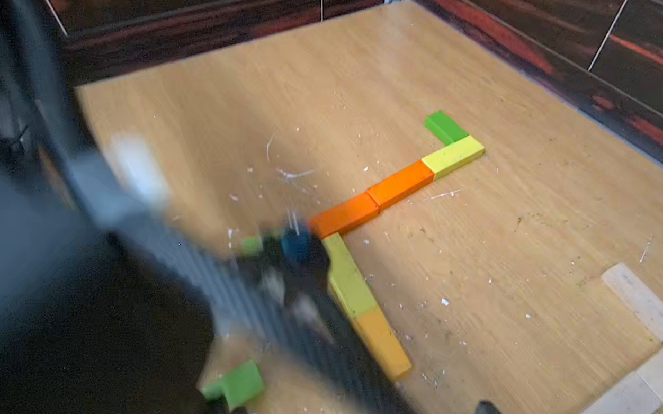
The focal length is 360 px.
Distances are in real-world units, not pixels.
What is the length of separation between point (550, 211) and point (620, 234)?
8.1cm

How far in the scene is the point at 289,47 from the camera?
651 mm

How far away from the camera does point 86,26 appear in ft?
1.922

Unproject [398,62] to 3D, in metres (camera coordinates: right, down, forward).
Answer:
(0.120, -0.235, 0.625)

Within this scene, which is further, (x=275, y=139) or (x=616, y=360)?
(x=275, y=139)

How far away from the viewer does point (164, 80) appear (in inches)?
23.02

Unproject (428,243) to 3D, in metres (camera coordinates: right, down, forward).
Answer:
(0.111, 0.038, 0.394)

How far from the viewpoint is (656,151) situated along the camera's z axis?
0.494 m

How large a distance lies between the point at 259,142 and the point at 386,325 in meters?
0.295

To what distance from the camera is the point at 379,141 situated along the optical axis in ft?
1.639

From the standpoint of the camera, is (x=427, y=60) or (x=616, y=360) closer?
(x=616, y=360)

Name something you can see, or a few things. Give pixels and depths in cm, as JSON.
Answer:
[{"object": "yellow-green block", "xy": [348, 279], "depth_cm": 35.4}, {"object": "amber block", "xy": [383, 341], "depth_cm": 31.4}]

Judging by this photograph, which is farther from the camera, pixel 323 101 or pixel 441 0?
pixel 441 0

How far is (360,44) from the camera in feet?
2.174

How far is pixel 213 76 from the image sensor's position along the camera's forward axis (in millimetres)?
592

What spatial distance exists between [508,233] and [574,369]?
5.72 inches

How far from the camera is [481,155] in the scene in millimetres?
482

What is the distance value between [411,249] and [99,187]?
0.339 m
